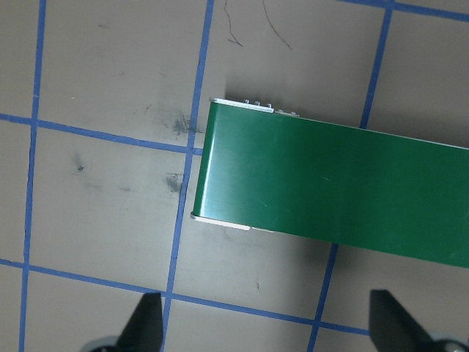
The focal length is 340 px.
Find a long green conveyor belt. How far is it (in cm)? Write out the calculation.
Location: (331, 182)
Endpoints: (330, 240), (350, 127)
Span in pixels = √((350 - 330)² + (240 - 127)²) = 115 px
Physical span ≈ 14.4 cm
Depth = focal length · physical span / span in pixels = 340 · 14.4 / 115 = 42.6 cm
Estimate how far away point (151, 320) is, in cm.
12.7
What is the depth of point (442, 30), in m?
0.454
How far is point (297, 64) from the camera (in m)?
0.473
